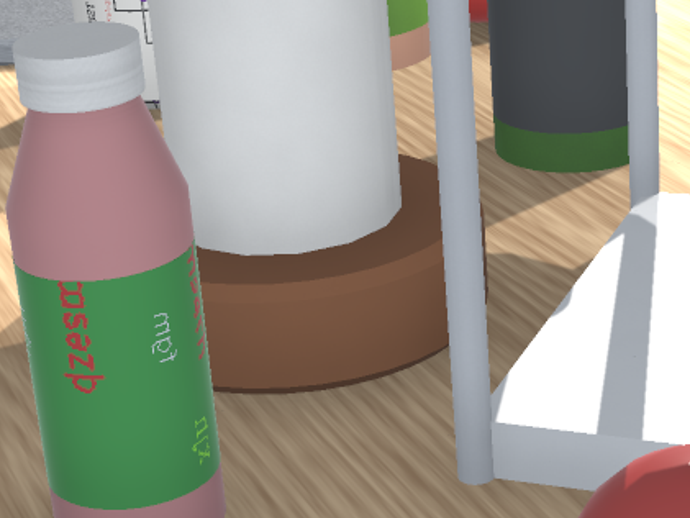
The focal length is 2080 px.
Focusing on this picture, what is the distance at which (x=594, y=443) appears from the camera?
0.533 meters

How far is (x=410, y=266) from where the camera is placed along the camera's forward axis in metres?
0.602

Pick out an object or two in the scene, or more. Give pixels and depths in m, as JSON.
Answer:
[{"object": "bottle", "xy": [110, 302], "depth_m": 0.497}]

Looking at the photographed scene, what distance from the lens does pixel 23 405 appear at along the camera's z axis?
612 millimetres

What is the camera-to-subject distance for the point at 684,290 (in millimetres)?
609

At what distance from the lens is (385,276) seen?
59.7 centimetres

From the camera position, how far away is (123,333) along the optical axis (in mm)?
501

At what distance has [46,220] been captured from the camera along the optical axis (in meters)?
0.492
